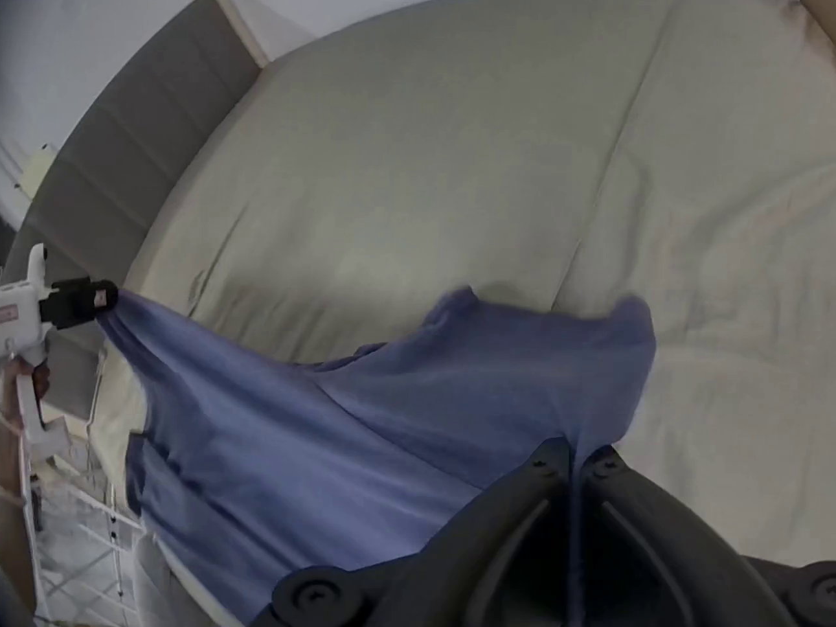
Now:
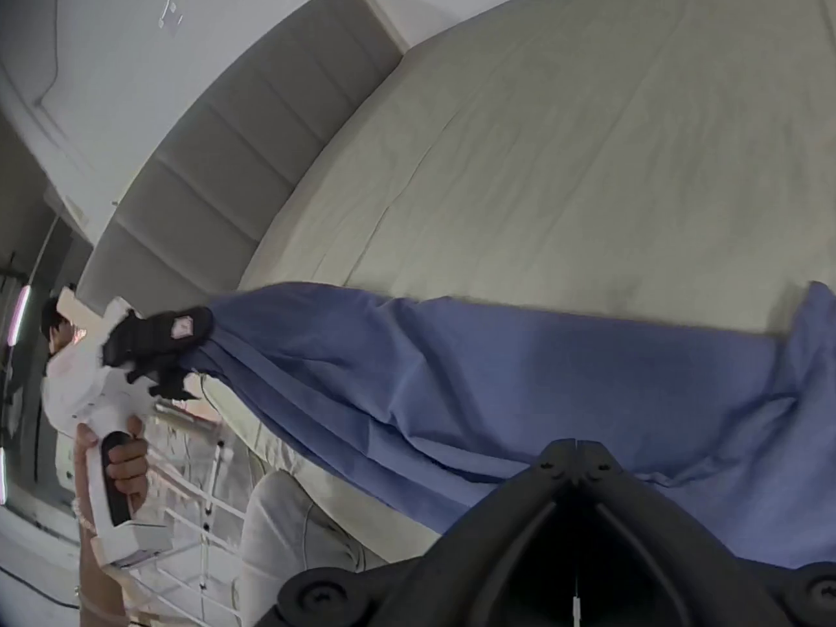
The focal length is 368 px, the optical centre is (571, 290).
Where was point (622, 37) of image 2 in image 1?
[390, 133]
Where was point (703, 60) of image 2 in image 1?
[433, 199]
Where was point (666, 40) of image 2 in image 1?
[420, 151]
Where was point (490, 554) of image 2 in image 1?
on the gripper
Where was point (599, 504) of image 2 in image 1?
on the gripper
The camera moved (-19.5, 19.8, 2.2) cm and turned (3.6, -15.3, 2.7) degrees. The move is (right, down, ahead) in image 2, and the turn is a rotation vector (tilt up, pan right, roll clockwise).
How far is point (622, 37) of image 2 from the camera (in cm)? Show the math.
Match in image 1: (390, 133)
Lens distortion: too large to triangulate
Depth ~ 44.3 cm
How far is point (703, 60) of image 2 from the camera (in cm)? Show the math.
Match in image 1: (433, 199)
Lens distortion: too large to triangulate
Depth ~ 35.0 cm
